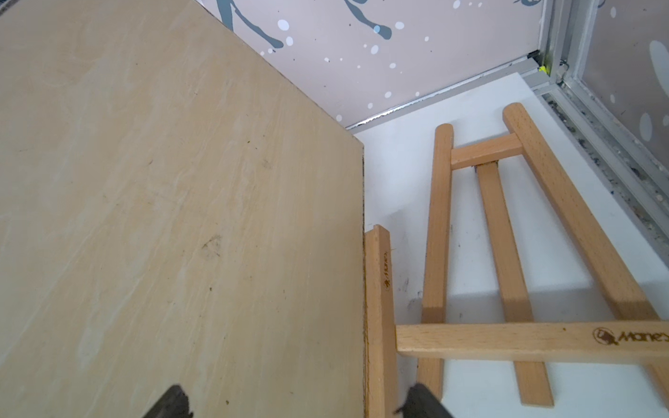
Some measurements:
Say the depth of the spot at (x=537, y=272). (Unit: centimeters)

30.7 centimeters.

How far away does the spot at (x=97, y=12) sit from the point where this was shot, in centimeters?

19.3 centimeters.

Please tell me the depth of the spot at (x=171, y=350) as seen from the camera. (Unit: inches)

6.1 inches.

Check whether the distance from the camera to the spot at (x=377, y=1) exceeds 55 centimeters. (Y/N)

N.

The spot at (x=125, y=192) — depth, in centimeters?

16.6 centimeters.

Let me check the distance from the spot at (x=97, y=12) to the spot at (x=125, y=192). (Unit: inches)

4.7 inches.

